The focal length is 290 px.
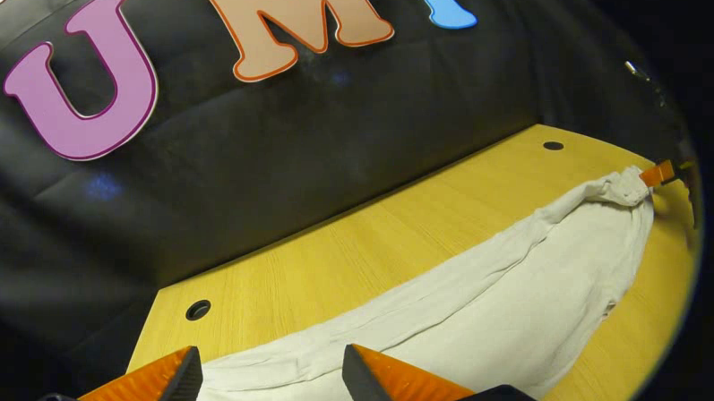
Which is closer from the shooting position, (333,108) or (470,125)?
(333,108)

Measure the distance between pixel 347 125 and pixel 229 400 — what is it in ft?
1.616

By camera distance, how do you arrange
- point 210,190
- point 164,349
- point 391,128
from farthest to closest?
point 391,128
point 210,190
point 164,349

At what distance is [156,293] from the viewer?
1.526 feet

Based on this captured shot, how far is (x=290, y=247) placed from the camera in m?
0.520

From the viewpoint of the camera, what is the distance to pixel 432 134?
0.573 meters

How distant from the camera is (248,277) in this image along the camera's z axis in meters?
0.459

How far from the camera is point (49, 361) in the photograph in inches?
10.56

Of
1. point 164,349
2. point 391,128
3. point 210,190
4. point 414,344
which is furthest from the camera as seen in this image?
point 391,128

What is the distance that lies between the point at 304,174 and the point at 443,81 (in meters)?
0.364

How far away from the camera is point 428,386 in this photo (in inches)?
3.70

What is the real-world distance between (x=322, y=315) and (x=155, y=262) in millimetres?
367

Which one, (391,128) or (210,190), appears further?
(391,128)

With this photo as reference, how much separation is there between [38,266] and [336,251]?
60.0 cm

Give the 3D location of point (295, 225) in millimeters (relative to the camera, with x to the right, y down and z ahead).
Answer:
(-119, 54, 542)

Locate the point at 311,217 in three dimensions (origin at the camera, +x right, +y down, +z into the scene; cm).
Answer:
(-8.8, 3.6, 54.8)

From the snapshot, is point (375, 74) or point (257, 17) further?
point (375, 74)

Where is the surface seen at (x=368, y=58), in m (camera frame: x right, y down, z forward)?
(0.040, -0.286, 0.461)

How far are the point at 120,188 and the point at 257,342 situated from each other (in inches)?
14.59

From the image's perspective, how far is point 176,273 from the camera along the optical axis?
18.74 inches

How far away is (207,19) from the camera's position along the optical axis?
1.061 feet

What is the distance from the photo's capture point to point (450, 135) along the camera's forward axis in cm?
59.8

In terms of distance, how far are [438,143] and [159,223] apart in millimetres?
585
